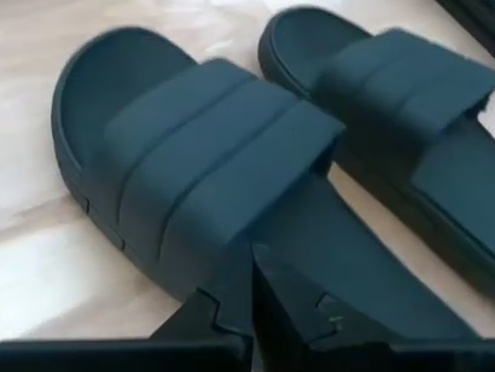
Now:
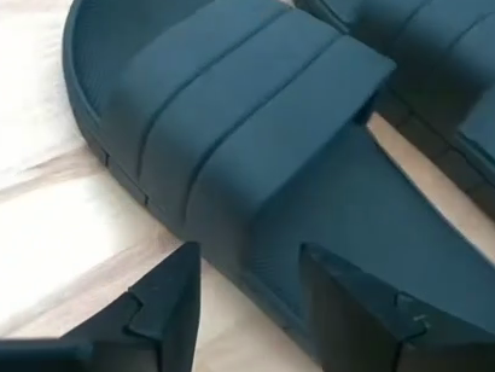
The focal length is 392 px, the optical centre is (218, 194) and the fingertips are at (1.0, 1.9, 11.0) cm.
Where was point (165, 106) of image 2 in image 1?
[142, 159]
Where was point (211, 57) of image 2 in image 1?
[185, 116]
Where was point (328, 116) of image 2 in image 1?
[286, 167]
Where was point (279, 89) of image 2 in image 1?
[244, 143]
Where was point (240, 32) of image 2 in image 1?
[211, 95]
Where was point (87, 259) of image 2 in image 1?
[66, 300]
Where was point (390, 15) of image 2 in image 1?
[343, 83]
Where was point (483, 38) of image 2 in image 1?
[422, 103]
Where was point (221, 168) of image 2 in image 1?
[192, 211]
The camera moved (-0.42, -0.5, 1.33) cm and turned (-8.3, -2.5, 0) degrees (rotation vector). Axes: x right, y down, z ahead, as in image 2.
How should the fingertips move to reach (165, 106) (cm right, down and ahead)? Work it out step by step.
Match in image 1: (142, 159)
Lens distortion: small
Corrected for the turn = (142, 159) rotated by (8.3, 2.5, 0) degrees = (158, 101)
Parallax in x = 158 - 165 = -7 px, too small to triangulate
Depth by eye ≈ 12.5 cm
Right of the camera = (x - centre x) * depth / focal length = (165 - 218) * 12.5 / 392 = -1.7 cm
Down from the camera = (y - centre y) * depth / focal length = (106 - 194) * 12.5 / 392 = -2.8 cm
From the fingertips = (right, down, depth) - fingertips = (-1.7, -2.8, 12.5) - (1.0, 1.9, 11.0) = (-2.7, -4.7, 1.5) cm
Between the fingers? no
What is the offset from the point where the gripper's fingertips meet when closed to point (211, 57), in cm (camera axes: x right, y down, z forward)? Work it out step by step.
Match in image 1: (185, 116)
Lens distortion: small
Corrected for the turn = (185, 116) rotated by (8.3, 2.5, 0) degrees = (201, 55)
Parallax in x = 201 - 211 = -10 px
Pixels from centre = 201 - 218 = -17 px
Depth = (focal length * move right - pixels from centre * move ahead) / parallax = (392 * (-0.42) - (-17) * 1.33) / (-10) = (-164.64 - (-22.61)) / (-10) = -142.03 / (-10) = 14.2 cm
Right of the camera = (x - centre x) * depth / focal length = (211 - 218) * 14.2 / 392 = -0.3 cm
Down from the camera = (y - centre y) * depth / focal length = (57 - 194) * 14.2 / 392 = -5.0 cm
From the fingertips = (right, down, depth) - fingertips = (-0.3, -5.0, 14.2) - (1.0, 1.9, 11.0) = (-1.3, -6.9, 3.2) cm
Between the fingers? no
